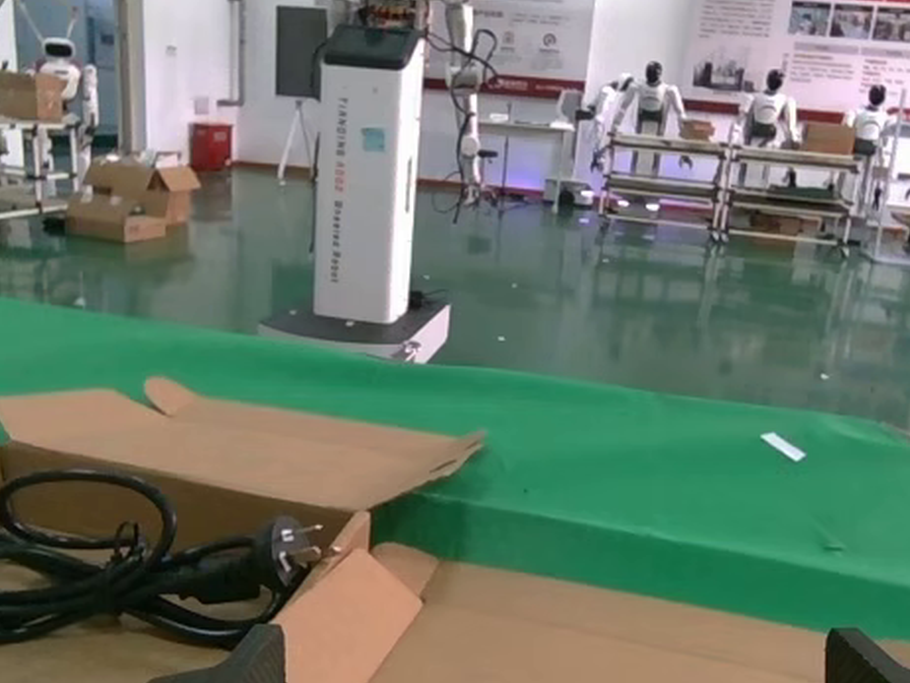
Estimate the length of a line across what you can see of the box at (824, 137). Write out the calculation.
Physical size ≈ 34.5 cm
Edges: (805, 136), (854, 141)
Apparent size = √((854 − 805)² + (141 − 136)²) = 49 px
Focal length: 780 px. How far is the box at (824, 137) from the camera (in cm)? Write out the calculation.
Depth = focal length × physical size / apparent size = 780 × 34.5 / 49 = 549.2 cm
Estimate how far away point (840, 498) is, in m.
0.590
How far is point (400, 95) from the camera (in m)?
2.442
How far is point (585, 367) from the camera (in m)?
3.199
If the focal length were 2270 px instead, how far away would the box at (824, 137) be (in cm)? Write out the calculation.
Depth = focal length × physical size / apparent size = 2270 × 34.5 / 49 = 1598.3 cm
